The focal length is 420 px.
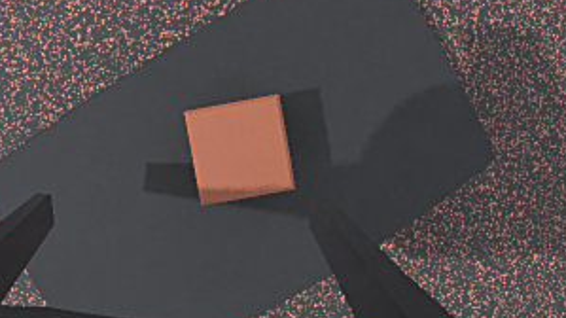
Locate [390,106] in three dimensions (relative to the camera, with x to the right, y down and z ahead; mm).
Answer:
(43, -20, 162)

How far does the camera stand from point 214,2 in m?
0.182

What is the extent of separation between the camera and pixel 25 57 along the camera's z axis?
17.2cm

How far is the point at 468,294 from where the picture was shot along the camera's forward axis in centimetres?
20.8

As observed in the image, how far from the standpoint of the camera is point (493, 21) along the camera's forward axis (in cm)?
19.9

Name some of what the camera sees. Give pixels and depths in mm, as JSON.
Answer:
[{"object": "block", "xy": [239, 150], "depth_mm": 126}, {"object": "box", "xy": [343, 133], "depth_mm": 160}]

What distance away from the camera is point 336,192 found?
162 millimetres

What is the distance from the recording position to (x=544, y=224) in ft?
0.695

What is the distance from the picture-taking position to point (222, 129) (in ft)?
0.411

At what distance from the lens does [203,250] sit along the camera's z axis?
0.516 ft
